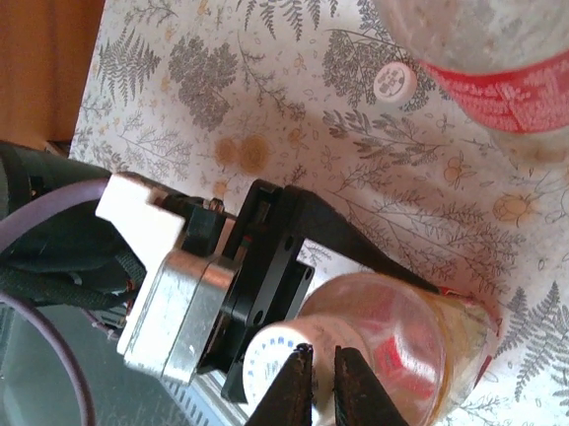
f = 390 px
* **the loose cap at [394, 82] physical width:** 3 centimeters
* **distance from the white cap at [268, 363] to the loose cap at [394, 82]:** 23 centimeters
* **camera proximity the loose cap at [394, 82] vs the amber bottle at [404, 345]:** The amber bottle
